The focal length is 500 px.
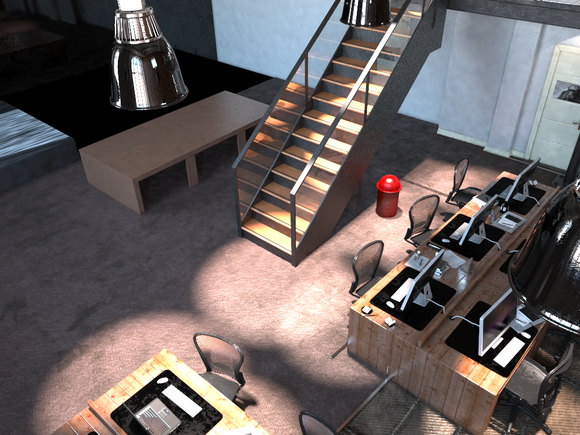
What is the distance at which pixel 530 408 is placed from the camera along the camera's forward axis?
5032 millimetres

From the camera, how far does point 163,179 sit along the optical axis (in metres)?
9.59

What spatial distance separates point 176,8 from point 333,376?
37.1ft

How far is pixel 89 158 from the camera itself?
8.96 metres

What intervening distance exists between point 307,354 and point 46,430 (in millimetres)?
2986

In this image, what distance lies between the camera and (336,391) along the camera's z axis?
224 inches

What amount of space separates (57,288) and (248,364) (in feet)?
10.4

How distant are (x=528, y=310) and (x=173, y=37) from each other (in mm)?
11706

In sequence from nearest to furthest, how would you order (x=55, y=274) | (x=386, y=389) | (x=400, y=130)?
1. (x=386, y=389)
2. (x=55, y=274)
3. (x=400, y=130)

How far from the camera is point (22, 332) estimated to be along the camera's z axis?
256 inches

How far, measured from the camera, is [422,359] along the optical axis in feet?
17.3

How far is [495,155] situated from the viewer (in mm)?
10109

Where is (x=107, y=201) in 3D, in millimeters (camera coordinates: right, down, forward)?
(-3277, -290, 9012)

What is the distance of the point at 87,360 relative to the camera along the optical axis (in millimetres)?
6119

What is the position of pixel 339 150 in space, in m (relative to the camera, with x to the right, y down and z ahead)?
(0.72, -0.96, 7.25)

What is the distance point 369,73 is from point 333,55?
132cm

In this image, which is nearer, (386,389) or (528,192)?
(386,389)

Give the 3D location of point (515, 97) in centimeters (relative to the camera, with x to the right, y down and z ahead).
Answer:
(424, -225, 943)

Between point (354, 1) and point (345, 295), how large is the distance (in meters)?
4.01

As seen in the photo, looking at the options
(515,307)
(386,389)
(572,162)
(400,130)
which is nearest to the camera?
(515,307)

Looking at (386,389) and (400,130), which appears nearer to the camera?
(386,389)

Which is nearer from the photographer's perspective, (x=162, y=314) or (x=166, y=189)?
(x=162, y=314)

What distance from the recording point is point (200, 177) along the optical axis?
9.64 m
